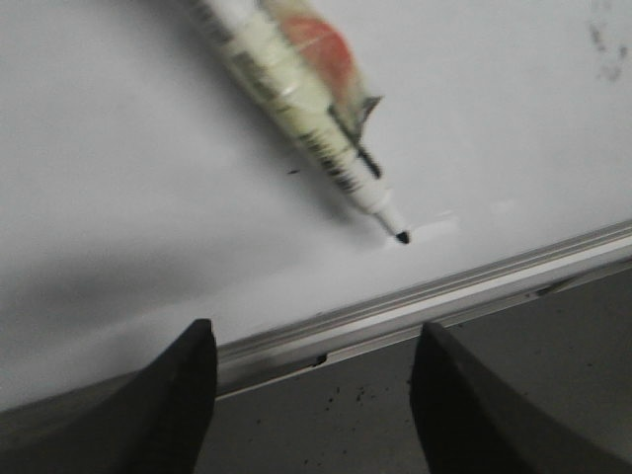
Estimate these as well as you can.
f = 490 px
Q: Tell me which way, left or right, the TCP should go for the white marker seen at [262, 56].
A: left
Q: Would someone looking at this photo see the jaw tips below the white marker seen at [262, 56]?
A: yes
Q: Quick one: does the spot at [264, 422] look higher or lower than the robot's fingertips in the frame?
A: lower
